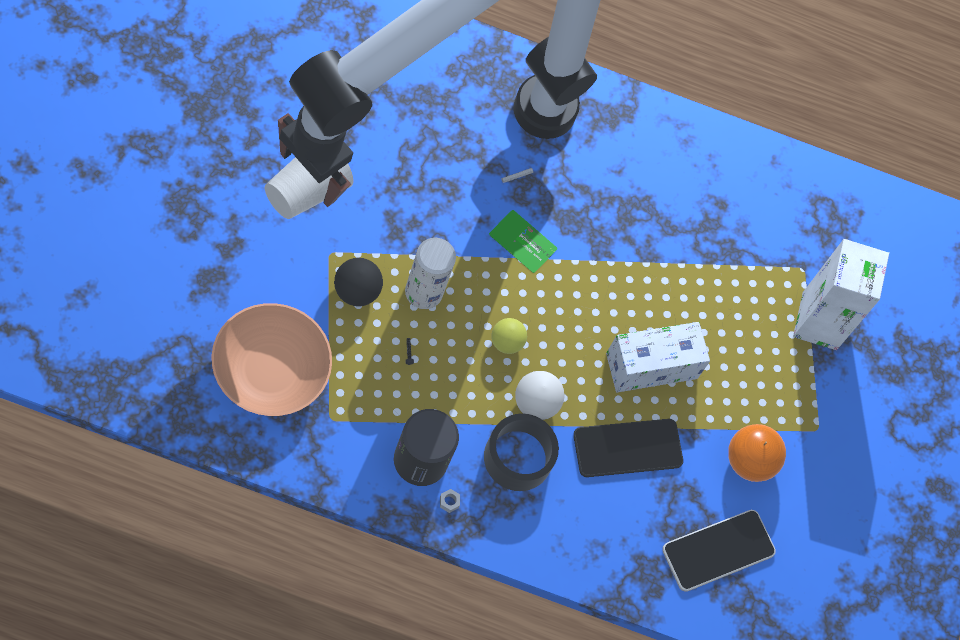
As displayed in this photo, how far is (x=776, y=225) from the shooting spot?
10.350 feet

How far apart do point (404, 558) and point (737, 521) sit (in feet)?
3.039

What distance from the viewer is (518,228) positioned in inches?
121.60

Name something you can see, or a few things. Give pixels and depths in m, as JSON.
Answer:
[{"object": "ball", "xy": [509, 336], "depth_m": 2.976}]

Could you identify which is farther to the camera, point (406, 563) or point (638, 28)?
point (638, 28)

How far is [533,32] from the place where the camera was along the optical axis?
4.170 meters

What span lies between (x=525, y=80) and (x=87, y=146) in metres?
0.629

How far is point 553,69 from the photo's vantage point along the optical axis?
299.7 centimetres

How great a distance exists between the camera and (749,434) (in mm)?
2956

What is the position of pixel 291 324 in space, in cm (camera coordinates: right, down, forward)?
(-25.5, 0.6, 296.0)

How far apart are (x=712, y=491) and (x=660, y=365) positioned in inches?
7.44

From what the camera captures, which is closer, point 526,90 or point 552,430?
point 552,430

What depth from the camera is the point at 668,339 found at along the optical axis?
298.2cm

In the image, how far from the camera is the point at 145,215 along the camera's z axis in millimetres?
3010

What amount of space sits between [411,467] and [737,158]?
0.708m

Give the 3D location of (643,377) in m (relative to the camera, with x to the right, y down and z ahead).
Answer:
(0.223, 0.078, 2.982)

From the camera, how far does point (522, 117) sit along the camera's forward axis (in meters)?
3.124

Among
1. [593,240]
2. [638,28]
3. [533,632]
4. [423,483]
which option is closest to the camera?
[423,483]
